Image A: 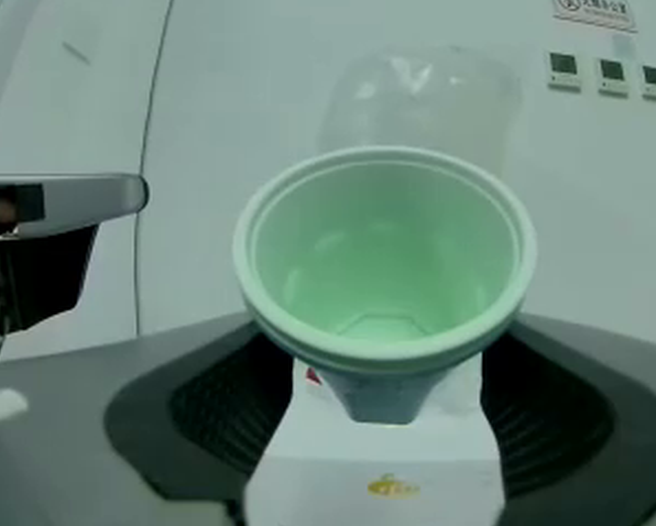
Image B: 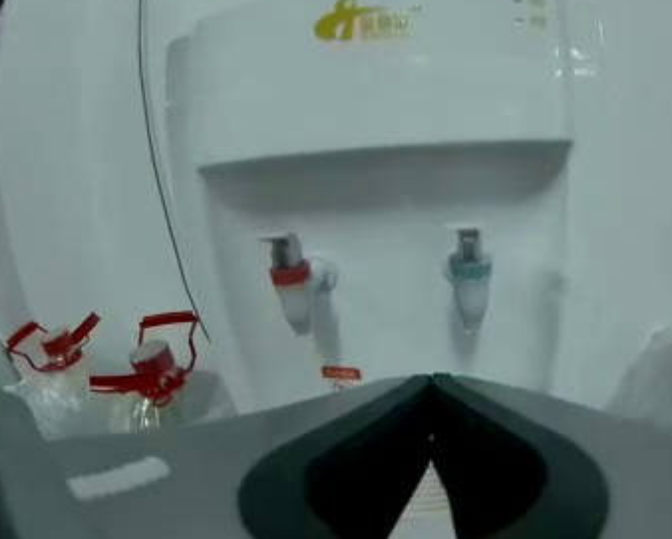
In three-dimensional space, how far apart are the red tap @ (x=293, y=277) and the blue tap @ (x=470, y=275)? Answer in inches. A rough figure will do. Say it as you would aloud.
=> four inches
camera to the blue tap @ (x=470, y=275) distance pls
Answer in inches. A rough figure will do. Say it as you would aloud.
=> six inches
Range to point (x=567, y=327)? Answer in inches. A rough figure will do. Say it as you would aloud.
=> seven inches
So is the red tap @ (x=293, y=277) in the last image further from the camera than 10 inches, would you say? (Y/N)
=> N
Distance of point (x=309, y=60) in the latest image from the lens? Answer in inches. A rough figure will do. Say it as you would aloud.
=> six inches
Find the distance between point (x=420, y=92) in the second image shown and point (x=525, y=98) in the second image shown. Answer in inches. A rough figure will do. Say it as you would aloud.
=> two inches
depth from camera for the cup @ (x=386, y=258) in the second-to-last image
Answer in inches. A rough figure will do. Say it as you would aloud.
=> four inches
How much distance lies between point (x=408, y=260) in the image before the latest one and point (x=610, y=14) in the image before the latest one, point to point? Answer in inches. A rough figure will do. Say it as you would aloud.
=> thirty-nine inches
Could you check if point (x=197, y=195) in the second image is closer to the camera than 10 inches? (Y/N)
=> Y
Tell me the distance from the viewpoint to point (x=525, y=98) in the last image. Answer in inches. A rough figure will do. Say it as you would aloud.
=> five inches
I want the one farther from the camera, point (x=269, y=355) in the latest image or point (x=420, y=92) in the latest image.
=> point (x=269, y=355) in the latest image
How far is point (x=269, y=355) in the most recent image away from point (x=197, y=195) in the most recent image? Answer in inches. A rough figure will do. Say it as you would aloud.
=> six inches
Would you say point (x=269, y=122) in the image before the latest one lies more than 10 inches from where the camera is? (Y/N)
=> Y
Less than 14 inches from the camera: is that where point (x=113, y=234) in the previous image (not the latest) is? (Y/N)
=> N
